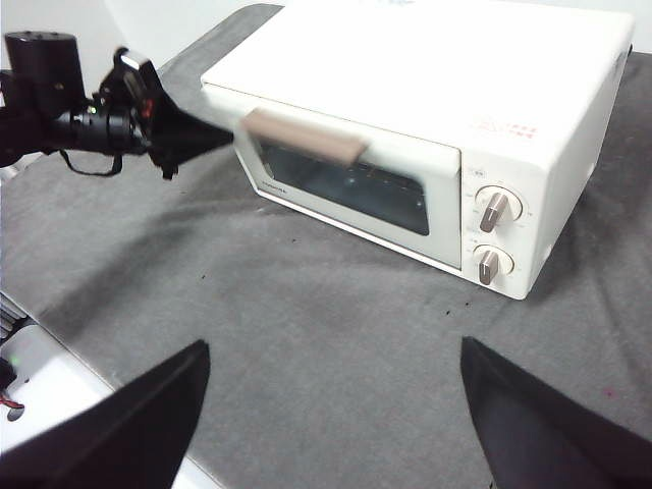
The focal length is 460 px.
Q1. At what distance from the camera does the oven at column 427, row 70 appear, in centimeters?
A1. about 40.7 cm

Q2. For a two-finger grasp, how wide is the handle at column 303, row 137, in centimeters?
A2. about 2.6 cm

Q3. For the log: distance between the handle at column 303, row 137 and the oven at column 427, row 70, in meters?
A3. about 0.124 m

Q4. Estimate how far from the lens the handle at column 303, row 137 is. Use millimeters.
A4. about 416 mm

